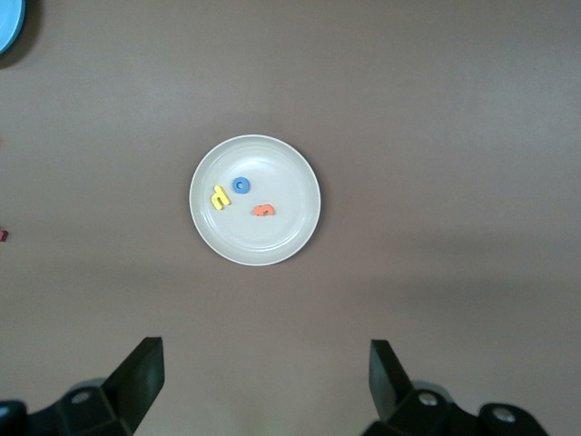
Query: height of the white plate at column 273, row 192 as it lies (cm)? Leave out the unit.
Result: 2.0
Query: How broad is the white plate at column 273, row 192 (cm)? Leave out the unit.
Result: 19.7
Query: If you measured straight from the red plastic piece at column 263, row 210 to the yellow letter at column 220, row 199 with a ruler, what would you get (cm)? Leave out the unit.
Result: 7.1
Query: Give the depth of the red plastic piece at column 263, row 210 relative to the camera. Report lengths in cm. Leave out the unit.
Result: 54.7
